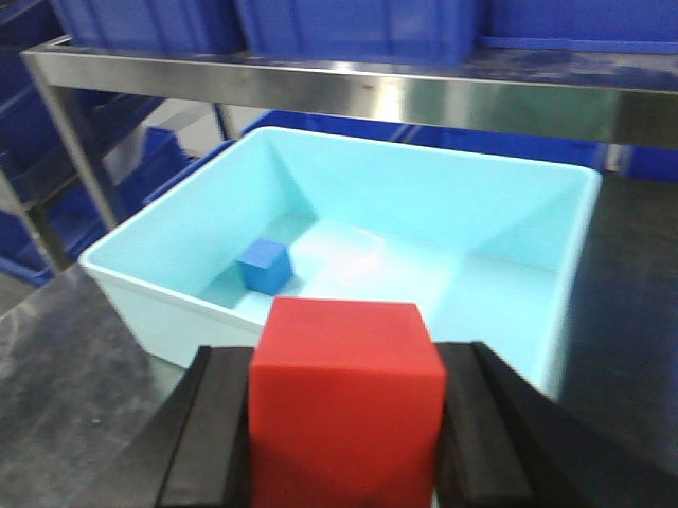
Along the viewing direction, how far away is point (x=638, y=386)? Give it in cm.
35.4 centimetres

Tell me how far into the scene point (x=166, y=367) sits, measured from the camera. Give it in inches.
16.3 inches

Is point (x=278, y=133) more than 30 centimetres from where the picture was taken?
Yes

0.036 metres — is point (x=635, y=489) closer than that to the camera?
No

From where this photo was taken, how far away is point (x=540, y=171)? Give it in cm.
41.0 centimetres

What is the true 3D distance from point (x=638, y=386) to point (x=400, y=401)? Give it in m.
0.335 metres

